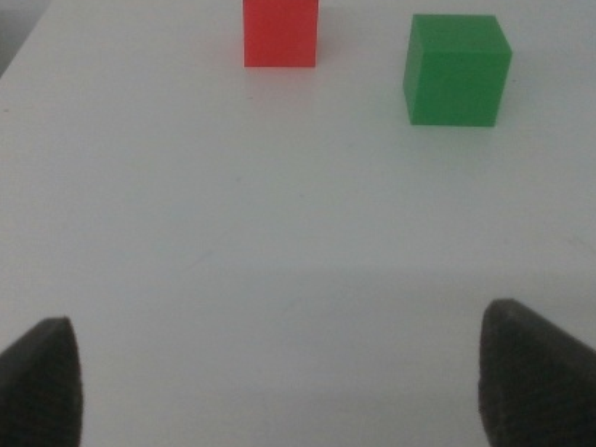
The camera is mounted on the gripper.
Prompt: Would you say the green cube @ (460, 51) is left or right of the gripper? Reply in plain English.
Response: Pretty sure it's right.

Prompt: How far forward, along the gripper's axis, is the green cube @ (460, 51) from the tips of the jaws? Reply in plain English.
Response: Approx. 27.5 cm.

